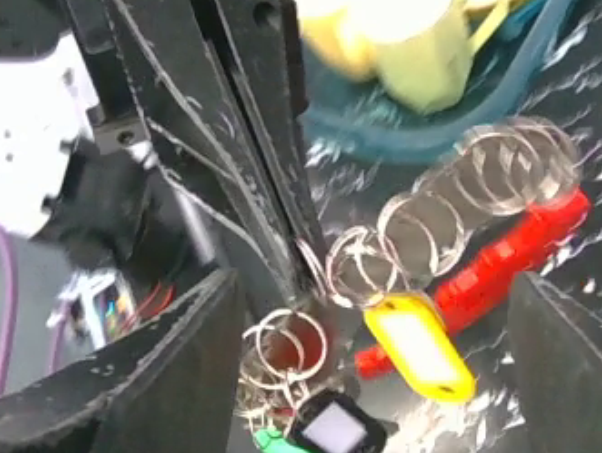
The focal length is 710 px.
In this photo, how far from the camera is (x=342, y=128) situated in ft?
1.74

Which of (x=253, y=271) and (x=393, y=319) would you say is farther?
(x=253, y=271)

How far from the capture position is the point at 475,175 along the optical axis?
0.640 feet

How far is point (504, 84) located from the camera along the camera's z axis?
1.591 ft

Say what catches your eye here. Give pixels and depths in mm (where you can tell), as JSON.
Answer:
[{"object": "keyring", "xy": [493, 175]}, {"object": "yellow cup", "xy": [424, 39], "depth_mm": 505}]

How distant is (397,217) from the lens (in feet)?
0.67

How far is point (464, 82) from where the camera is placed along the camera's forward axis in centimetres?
56.9

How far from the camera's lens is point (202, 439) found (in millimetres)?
119

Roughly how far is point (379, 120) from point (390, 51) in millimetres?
111

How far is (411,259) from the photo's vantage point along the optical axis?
202 mm

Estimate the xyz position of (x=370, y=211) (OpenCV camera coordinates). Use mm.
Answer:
(58, -12, 591)

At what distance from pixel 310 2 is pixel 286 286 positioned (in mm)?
416

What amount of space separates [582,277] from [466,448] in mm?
144

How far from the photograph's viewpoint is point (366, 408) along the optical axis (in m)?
0.52

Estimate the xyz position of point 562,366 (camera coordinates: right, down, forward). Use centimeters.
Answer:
(3.9, 2.1, 10.3)

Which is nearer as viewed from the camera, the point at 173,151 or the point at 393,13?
the point at 173,151

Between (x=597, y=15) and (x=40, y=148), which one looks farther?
(x=597, y=15)

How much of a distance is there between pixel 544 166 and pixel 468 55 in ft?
1.29
